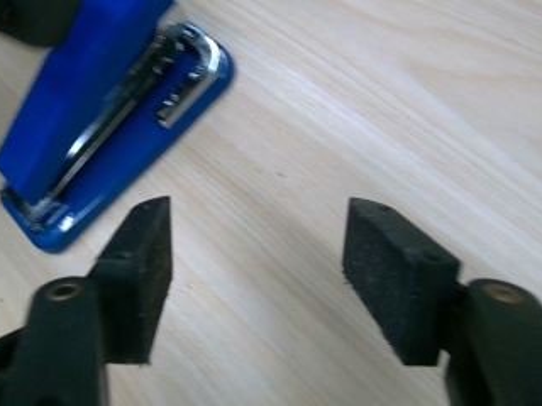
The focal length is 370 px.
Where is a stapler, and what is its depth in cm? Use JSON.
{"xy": [109, 132], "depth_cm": 17.6}
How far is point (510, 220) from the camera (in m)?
0.143
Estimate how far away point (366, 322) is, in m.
0.146
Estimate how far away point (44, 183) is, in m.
0.165
